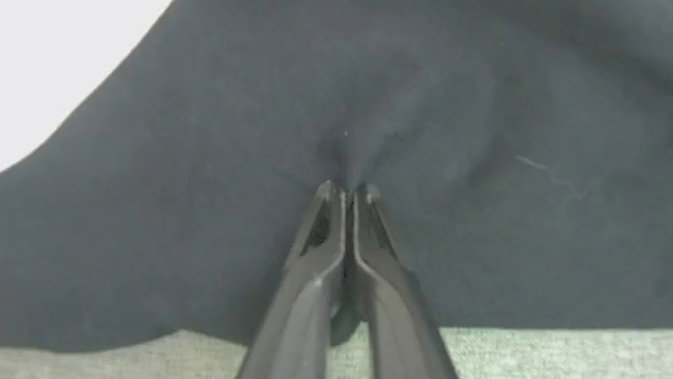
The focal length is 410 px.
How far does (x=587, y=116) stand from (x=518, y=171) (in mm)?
31

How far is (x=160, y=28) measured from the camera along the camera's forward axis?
133 mm

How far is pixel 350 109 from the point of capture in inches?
5.17

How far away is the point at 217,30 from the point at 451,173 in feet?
0.295

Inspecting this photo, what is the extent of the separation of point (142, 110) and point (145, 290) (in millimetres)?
56

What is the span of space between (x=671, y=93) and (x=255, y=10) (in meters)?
0.141

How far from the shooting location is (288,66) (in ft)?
0.442

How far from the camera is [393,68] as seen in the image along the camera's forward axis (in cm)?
13.3

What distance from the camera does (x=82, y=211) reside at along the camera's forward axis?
5.00 inches

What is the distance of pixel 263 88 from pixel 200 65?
23mm

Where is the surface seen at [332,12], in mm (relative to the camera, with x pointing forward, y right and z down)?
(137, -1, -61)

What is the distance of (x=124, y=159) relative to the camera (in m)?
0.129

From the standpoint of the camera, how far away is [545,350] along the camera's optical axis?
0.422 ft

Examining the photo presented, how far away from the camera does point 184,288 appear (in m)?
0.127

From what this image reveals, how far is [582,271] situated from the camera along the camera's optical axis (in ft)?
0.422

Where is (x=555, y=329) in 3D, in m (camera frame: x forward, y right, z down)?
(0.129, 0.067, 0.043)

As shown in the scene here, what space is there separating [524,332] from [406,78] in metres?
0.086

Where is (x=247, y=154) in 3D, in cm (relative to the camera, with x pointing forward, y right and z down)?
(13.1, -2.8, -1.1)
